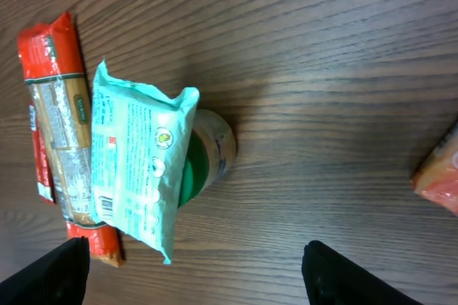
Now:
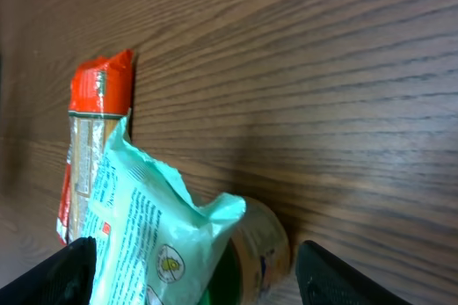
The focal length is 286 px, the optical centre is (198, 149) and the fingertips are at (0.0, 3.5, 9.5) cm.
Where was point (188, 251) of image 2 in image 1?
[173, 126]
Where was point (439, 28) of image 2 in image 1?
out of view
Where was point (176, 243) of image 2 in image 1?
[164, 124]
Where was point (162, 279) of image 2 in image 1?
[161, 148]
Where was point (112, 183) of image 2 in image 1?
[109, 107]
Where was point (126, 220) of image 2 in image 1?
[126, 126]
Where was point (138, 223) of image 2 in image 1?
[136, 124]
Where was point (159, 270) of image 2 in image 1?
[158, 144]
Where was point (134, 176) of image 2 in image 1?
[126, 95]
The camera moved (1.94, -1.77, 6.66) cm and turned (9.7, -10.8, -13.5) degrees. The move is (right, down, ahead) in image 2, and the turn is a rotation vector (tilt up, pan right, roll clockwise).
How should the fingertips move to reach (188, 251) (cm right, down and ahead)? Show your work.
Same point in image 1: (173, 126)
Lens distortion: small
With the camera's turn undone = (173, 126) rotated by (-9.7, 10.8, 13.5) degrees = (227, 175)
Shift in y = 175 - 251 = -76 px
Pixels from centre = 175 - 149 = 26 px
Depth = (focal length * move down - pixels from centre * move ahead) / shift = (286 * (-1.77) - 26 * 6.66) / (-76) = (-506.22 - 173.16) / (-76) = -679.38 / (-76) = 8.9 cm
Right of the camera = (x - centre x) * depth / focal length = (188 - 198) * 8.9 / 286 = -0.3 cm
Down from the camera = (y - centre y) * depth / focal length = (251 - 149) * 8.9 / 286 = 3.2 cm
From the fingertips = (right, down, depth) - fingertips = (-0.3, 3.2, 8.9) - (0.0, 3.5, 9.5) = (-0.3, -0.3, -0.6) cm
Would closing now pinch that exact spot? yes
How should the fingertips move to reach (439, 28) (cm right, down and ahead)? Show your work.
Same point in image 1: out of view, so can't triangulate
Depth ~ 13.3 cm
Right of the camera ~ 11.4 cm
Down from the camera ~ -5.7 cm
From the fingertips = (right, down, depth) - fingertips = (11.4, -5.7, 13.3) - (0.0, 3.5, 9.5) = (11.4, -9.2, 3.8) cm
Would closing now pinch that exact spot? no
